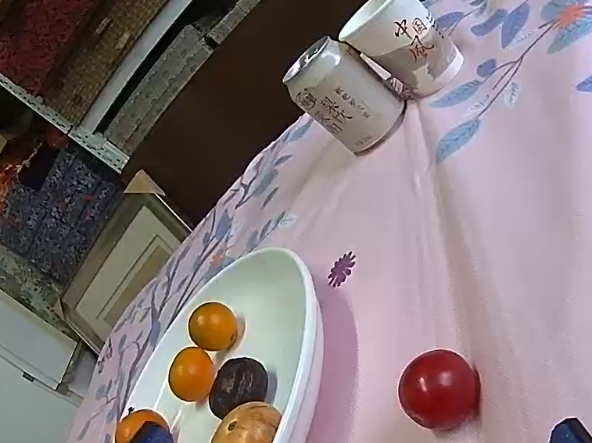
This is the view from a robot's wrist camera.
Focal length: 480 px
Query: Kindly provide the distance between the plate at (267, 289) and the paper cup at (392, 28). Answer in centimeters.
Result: 21.5 centimeters
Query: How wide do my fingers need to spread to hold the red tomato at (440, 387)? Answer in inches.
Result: 1.2 inches
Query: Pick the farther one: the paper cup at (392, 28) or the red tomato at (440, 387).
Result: the paper cup
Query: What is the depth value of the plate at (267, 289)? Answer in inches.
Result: 13.4 inches
